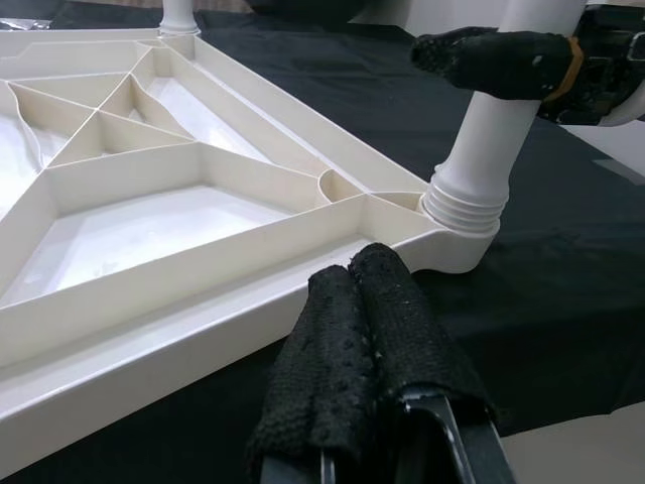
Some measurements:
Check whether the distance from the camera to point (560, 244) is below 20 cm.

No

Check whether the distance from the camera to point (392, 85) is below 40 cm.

No

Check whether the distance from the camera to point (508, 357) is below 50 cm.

Yes

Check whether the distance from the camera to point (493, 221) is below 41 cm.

Yes

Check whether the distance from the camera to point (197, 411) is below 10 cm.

No

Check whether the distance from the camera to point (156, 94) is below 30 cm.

No

